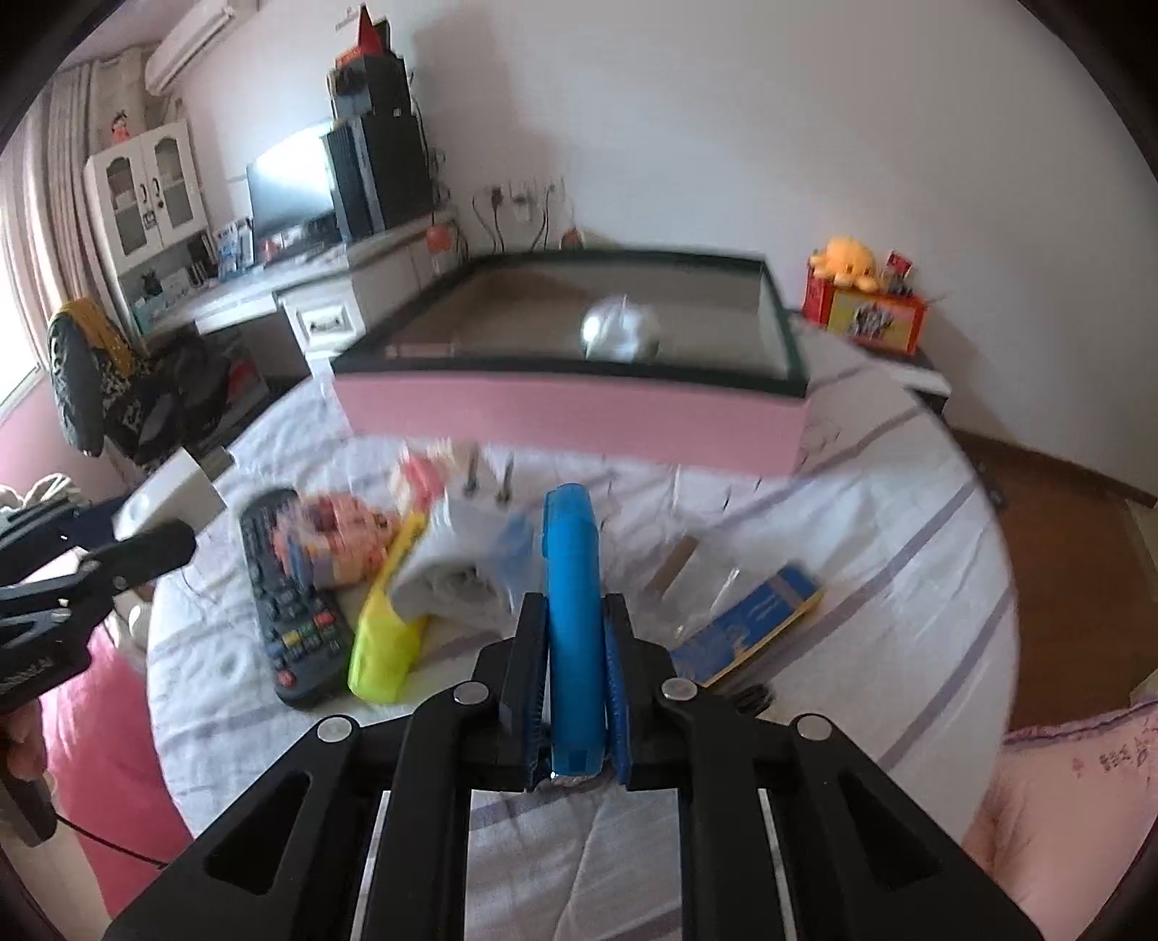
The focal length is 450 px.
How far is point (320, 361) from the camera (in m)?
1.081
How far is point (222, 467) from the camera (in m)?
0.141
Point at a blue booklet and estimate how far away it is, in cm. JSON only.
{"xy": [753, 616], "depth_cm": 14.5}
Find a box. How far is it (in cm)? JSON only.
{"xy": [572, 420], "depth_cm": 22.5}
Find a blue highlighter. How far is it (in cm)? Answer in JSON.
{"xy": [572, 594], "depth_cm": 11.1}
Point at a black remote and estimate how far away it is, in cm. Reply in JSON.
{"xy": [294, 601], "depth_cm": 17.1}
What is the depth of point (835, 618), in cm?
15.0
